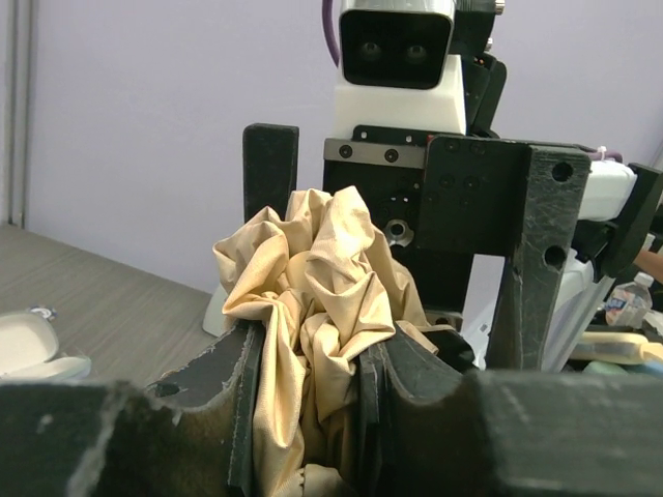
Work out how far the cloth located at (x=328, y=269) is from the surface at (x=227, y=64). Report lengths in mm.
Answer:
683mm
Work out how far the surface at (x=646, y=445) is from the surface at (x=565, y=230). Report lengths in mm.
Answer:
152mm
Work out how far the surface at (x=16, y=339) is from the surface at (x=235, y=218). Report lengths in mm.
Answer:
368mm
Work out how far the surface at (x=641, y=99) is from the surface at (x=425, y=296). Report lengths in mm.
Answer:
628mm
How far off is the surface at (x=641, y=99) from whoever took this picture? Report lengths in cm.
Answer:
63.9cm
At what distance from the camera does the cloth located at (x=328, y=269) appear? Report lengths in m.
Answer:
0.110m
